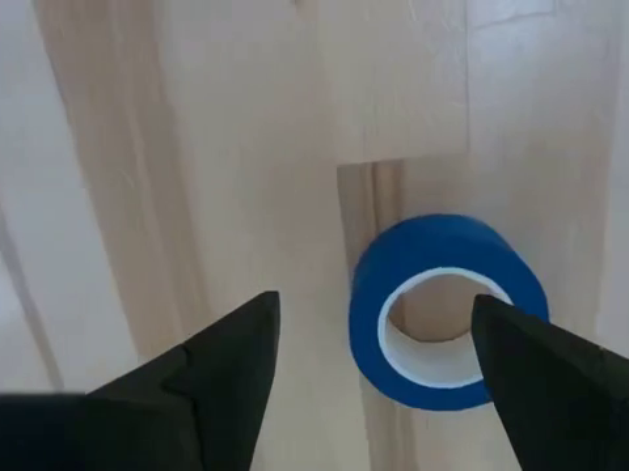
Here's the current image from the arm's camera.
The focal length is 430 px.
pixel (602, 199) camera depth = 13.1 centimetres
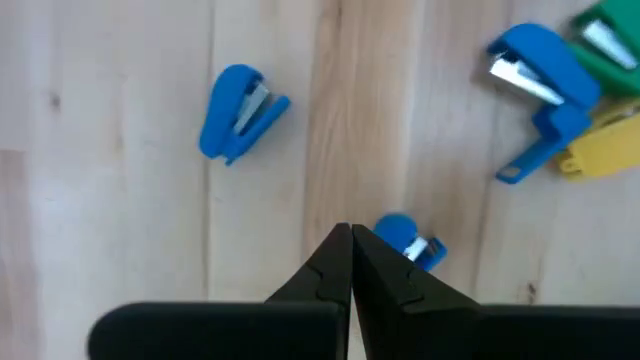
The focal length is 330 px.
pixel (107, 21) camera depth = 14.5 centimetres
